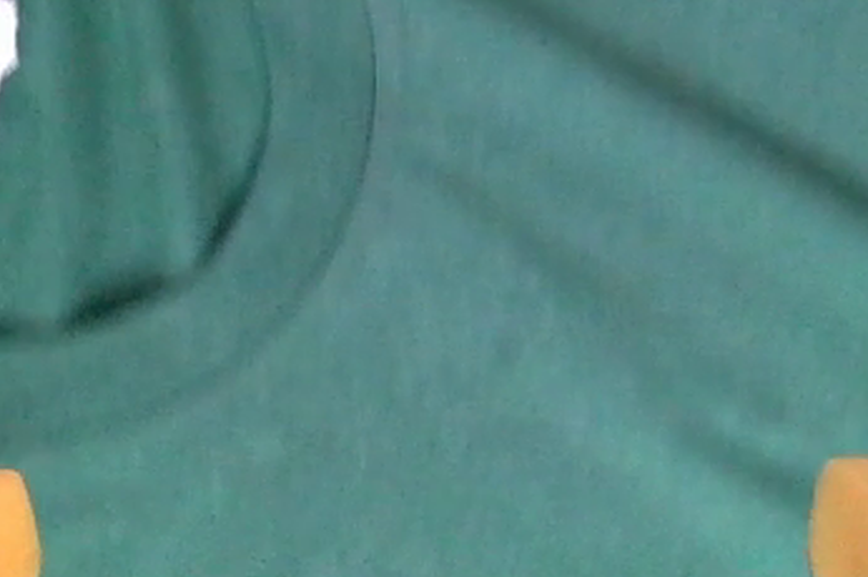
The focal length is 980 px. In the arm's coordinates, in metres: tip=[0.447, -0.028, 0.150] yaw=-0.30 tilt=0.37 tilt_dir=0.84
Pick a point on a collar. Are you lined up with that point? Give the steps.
Collar: pixel (322, 174)
Spot straight below the gripper: (326, 234)
Offset right in the picture ≈ 0.000 m
Offset up in the picture ≈ 0.014 m
Picture right, in the arm's axes = (cos(yaw), sin(yaw)) = (cos(-0.30), sin(-0.30)) = (0.955, -0.296)
Picture up, in the arm's axes = (-sin(yaw), cos(yaw)) = (0.296, 0.955)
Move = offset right * picture right + offset up * picture up = 0.000 * (0.955, -0.296) + 0.014 * (0.296, 0.955) = (0.004, 0.013) m
Target = tip + move = (0.447, -0.028) + (0.004, 0.013) = (0.451, -0.015) m
Distance to move = sqrt(0.004^2 + 0.013^2) = 0.014 m
Lined up (within 0.02 m)? 0.014 < 0.02, so yes
